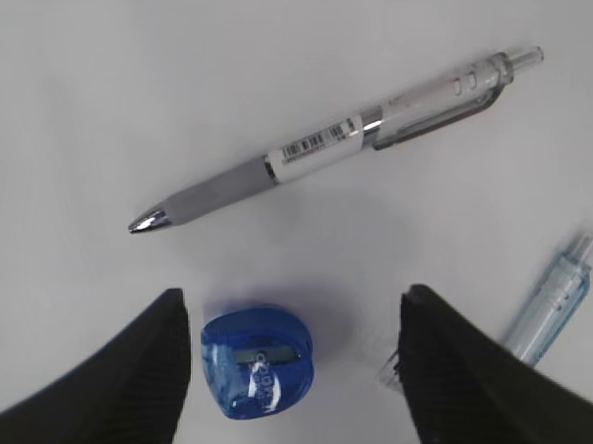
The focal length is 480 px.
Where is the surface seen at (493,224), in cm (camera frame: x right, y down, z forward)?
(7.1, 0.1, 17.5)

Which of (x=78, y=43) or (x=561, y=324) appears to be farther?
(x=561, y=324)

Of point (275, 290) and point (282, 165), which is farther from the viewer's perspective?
point (275, 290)

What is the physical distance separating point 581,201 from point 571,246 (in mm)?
16

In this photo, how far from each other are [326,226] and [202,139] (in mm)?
54

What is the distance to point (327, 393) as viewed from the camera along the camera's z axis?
0.20 m

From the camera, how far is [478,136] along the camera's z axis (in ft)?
0.54

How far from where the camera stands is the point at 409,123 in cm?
15.7

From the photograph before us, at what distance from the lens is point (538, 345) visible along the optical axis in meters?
0.18

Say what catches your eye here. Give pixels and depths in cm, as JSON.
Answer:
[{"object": "blue pencil sharpener", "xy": [258, 360], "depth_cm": 17.1}, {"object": "white pen", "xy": [329, 140], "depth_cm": 15.8}]

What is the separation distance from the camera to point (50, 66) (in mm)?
161

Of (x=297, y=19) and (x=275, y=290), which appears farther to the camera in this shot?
(x=275, y=290)

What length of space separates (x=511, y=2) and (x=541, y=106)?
0.04 meters

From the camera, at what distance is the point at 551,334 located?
0.18 metres

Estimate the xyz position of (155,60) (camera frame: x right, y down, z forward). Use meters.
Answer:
(-0.047, -0.054, 0.160)

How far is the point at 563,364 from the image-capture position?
0.19 m

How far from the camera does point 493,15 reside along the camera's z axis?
154 mm

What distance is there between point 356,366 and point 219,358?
0.184 feet
